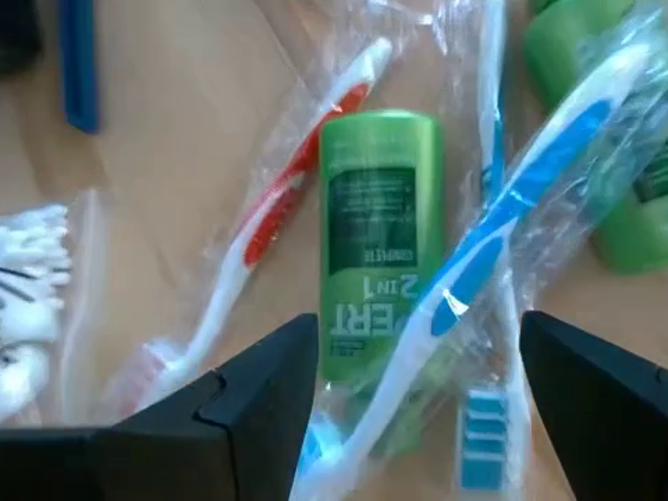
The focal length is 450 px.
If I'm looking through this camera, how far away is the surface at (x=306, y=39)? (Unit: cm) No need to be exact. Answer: 16 centimeters
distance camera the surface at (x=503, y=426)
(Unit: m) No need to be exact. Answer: 0.12 meters
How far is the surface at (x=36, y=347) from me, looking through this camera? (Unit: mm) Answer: 176 millimeters
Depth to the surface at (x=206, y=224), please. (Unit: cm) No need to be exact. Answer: 17 centimeters
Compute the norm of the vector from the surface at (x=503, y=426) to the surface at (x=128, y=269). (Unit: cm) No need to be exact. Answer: 14 centimeters
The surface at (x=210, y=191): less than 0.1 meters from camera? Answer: No
